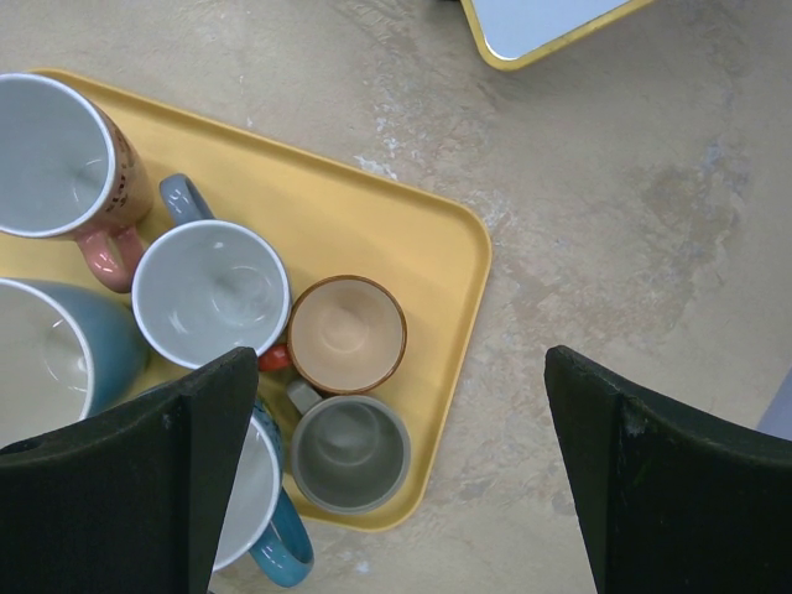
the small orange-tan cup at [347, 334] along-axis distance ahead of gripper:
4 in.
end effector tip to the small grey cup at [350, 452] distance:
7 in.
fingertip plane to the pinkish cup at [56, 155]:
5 in.
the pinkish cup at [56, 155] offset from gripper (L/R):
7 in left.
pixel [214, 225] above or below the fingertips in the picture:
Above.
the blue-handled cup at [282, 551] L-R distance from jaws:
2 in left.
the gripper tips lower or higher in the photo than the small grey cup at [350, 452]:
Higher.
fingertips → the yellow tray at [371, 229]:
7 in.
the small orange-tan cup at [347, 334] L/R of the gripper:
Left.
